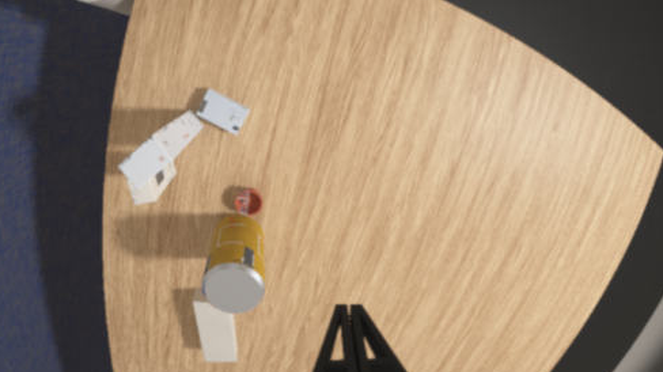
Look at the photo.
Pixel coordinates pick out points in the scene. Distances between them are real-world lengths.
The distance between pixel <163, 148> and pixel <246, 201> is 7 in.
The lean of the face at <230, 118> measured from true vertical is 90°.
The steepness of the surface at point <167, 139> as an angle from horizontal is 90°.
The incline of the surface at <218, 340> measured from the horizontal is 0°.
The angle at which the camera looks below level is 67°.
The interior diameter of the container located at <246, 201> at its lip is 1 in.
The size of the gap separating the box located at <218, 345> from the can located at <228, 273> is 2 in.
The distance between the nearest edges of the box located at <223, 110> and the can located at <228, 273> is 4 in.
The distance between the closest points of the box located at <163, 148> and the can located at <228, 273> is 4 in.
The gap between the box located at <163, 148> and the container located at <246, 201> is 3 in.
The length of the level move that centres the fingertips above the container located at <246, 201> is 4 in.
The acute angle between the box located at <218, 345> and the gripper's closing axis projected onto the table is 87°.
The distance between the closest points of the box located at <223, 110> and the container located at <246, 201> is 3 in.
